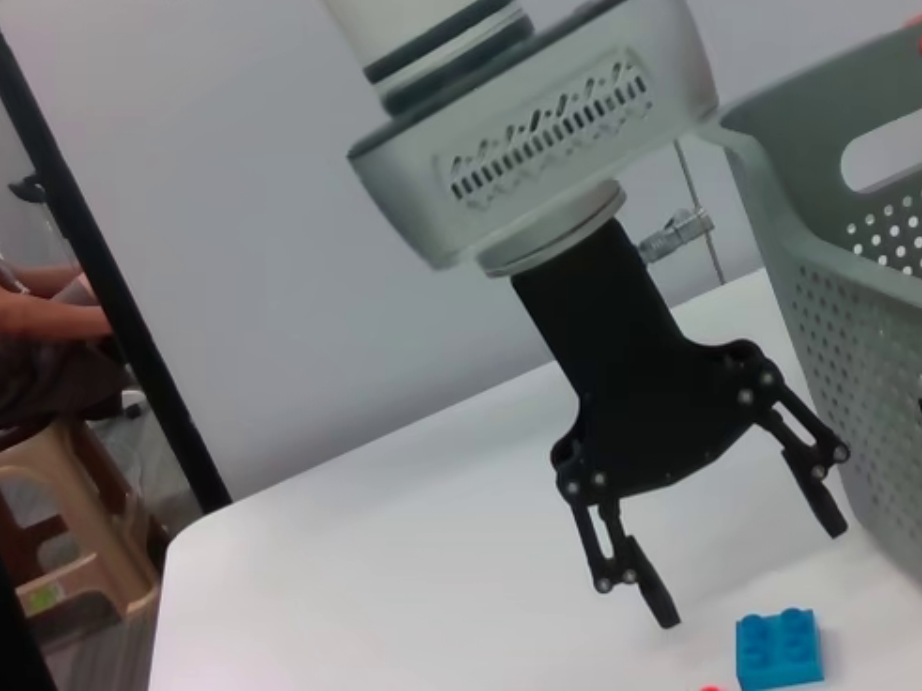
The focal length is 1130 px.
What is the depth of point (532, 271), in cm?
40.2
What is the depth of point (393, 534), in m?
0.652
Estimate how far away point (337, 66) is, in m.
0.754
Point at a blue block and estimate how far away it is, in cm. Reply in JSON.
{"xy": [776, 644], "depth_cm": 44.0}
